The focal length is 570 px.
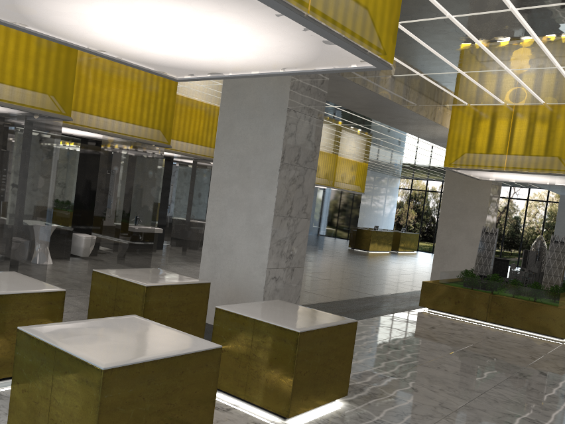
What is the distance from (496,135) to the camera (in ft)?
54.5

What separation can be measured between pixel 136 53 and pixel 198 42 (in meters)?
1.09

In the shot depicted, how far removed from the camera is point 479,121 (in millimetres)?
16836

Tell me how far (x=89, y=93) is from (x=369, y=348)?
359 inches

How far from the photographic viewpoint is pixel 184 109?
64.0ft

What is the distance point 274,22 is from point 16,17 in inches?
102

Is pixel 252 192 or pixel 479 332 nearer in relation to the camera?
pixel 252 192

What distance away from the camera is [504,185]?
4644 centimetres

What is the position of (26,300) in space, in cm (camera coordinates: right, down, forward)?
(-311, 109, 647)

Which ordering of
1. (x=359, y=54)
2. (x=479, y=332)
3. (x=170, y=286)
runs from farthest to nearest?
(x=479, y=332) > (x=170, y=286) > (x=359, y=54)

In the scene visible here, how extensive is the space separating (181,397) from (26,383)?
1.44 meters

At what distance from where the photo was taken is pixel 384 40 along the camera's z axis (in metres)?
5.99

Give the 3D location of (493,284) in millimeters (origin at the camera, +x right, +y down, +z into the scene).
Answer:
(5649, 2006, 17088)

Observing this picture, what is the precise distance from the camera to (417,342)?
12.9 meters

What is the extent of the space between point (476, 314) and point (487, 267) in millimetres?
2544

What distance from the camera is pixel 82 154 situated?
17679 mm

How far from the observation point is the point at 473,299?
16983 millimetres

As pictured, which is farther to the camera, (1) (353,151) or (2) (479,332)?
(1) (353,151)

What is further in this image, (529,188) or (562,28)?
(529,188)

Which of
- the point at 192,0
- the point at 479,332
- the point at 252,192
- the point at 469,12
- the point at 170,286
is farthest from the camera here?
the point at 479,332

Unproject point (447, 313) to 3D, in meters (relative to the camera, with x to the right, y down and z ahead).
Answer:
(4.64, 2.95, 17.68)

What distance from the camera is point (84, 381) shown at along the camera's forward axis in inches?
172

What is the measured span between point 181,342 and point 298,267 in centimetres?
642
